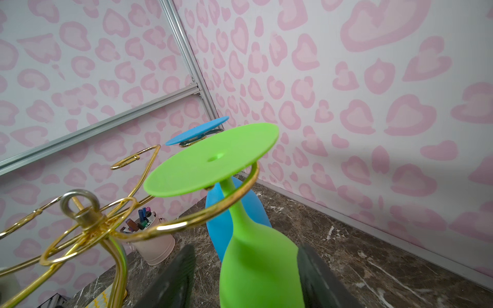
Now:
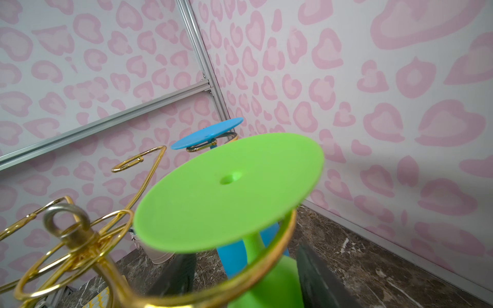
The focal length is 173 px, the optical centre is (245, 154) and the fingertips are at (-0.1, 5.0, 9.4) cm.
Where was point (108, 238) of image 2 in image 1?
[115, 219]
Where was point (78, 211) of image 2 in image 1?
[90, 196]
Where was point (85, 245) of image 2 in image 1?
[96, 224]
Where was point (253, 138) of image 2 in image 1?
[233, 130]
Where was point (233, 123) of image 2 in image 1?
[221, 120]
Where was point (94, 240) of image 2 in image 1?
[103, 220]
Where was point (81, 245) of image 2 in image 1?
[92, 224]
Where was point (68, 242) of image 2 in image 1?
[82, 222]
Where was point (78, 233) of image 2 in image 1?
[90, 215]
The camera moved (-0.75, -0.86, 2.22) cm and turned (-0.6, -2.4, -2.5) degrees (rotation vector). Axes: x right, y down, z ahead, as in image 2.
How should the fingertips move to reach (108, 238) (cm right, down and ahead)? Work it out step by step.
In image 1: (115, 219)
Lens distortion: small
Without the rotation = (115, 219) rotated by (0.6, 2.4, 2.5) degrees = (124, 210)
Parallax in y = 210 - 238 = -28 px
Pixels from centre = 210 - 154 = 56 px
Depth = (focal length * move down - pixels from centre * move ahead) / parallax = (173 * (-0.86) - 56 * 2.22) / (-28) = (-148.78 - 124.32) / (-28) = -273.1 / (-28) = 9.8 cm
Right of the camera ~ -7.7 cm
Down from the camera ~ 4.4 cm
From the fingertips = (right, down, depth) - fingertips = (-7.7, 4.4, 9.8) - (-0.1, 5.0, 9.4) = (-7.6, -0.6, 0.4) cm
Would the fingertips close on that exact spot? no
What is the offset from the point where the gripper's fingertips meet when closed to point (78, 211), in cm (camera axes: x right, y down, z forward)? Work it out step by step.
In image 1: (90, 196)
Lens distortion: small
Without the rotation = (90, 196) rotated by (0.6, 2.4, 2.5) degrees = (101, 186)
Parallax in y = 186 - 211 = -25 px
Pixels from centre = 186 - 154 = 32 px
Depth = (focal length * move down - pixels from centre * move ahead) / parallax = (173 * (-0.86) - 32 * 2.22) / (-25) = (-148.78 - 71.04) / (-25) = -219.82 / (-25) = 8.8 cm
Right of the camera ~ -8.5 cm
Down from the camera ~ 2.7 cm
From the fingertips = (right, down, depth) - fingertips = (-8.5, 2.7, 8.8) - (-0.1, 5.0, 9.4) = (-8.4, -2.3, -0.6) cm
Would the fingertips close on that exact spot? no
